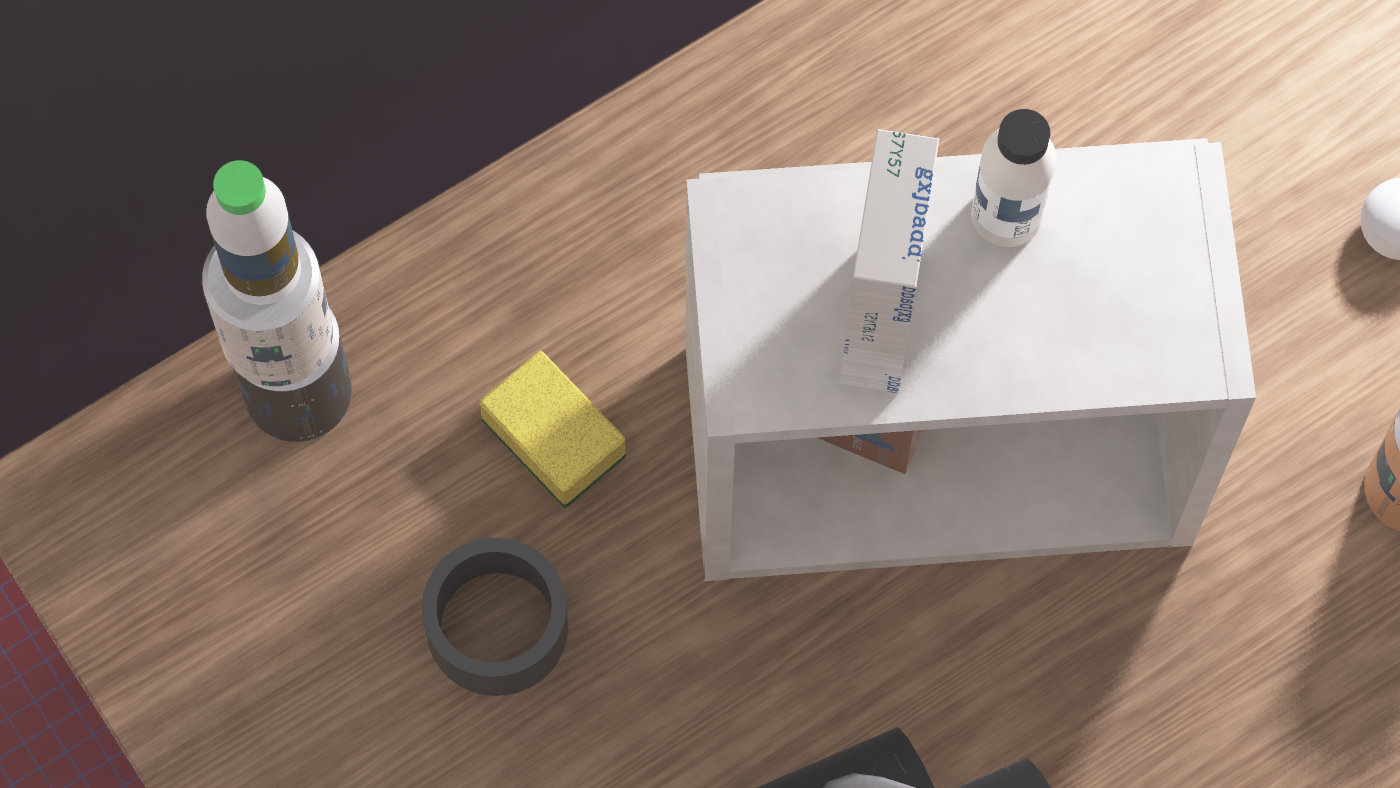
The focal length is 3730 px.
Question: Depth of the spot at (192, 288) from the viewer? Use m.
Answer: 3.27

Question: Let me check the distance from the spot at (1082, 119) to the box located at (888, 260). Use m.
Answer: 0.58

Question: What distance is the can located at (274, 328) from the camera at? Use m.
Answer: 2.35

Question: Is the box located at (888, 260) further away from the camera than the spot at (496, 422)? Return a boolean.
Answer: False

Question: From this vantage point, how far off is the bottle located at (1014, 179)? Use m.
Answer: 2.20

